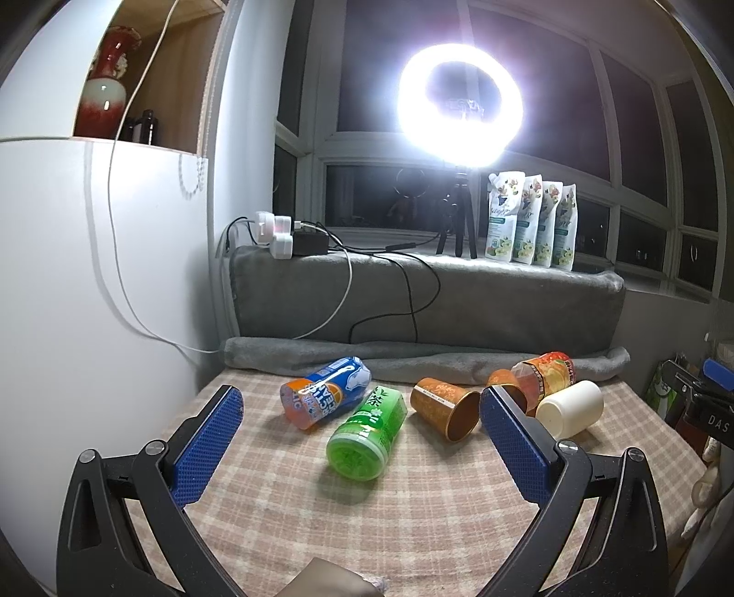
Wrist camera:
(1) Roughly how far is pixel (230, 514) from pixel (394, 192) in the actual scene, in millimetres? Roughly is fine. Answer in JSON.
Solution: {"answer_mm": 1264}
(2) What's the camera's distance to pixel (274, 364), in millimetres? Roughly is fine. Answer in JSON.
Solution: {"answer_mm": 468}
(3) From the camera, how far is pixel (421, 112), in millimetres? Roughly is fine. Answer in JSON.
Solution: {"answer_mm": 456}
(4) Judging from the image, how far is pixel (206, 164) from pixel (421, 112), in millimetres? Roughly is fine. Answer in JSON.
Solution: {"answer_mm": 433}
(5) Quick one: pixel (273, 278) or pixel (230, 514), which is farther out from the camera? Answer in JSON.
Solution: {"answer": "pixel (273, 278)"}
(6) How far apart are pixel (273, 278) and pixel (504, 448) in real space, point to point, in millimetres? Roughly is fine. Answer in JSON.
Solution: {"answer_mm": 474}
